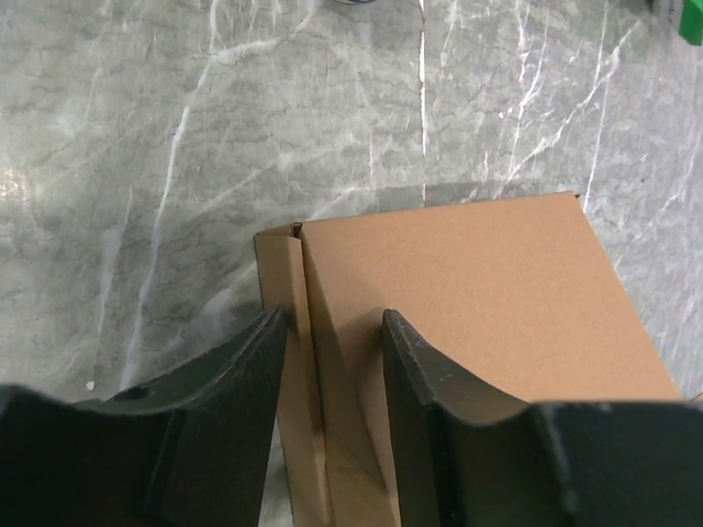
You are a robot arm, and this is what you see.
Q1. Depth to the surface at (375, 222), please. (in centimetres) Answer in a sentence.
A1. Relative to the camera, the surface at (375, 222) sits at a depth of 16 centimetres.

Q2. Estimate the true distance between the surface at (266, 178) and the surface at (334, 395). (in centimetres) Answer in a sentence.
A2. The actual distance between the surface at (266, 178) and the surface at (334, 395) is close to 9 centimetres.

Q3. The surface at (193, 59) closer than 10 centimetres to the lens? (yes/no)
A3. No

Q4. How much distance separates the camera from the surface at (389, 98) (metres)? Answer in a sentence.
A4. The distance between the lens and the surface at (389, 98) is 0.21 metres.

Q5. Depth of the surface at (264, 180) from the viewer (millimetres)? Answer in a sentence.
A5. The range from the camera to the surface at (264, 180) is 171 millimetres.

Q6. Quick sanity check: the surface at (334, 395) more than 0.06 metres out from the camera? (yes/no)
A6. Yes

